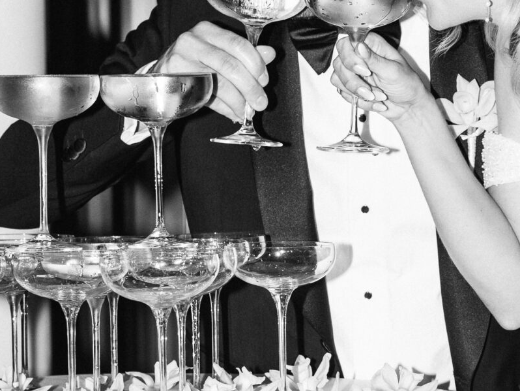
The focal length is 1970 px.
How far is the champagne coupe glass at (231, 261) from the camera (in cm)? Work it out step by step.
Edges: (221, 232), (214, 371)
True size ≈ 15.0 cm
Apparent size = √((221 - 214)² + (371 - 232)²) = 139 px
Distance from the camera = focal length · true size / apparent size = 1970 · 15.0 / 139 = 212.6 cm
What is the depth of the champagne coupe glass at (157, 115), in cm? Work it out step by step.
Edges: (157, 74), (157, 239)
True size ≈ 19.0 cm
Apparent size = 239 - 74 = 165 px
Distance from the camera = focal length · true size / apparent size = 1970 · 19.0 / 165 = 226.8 cm
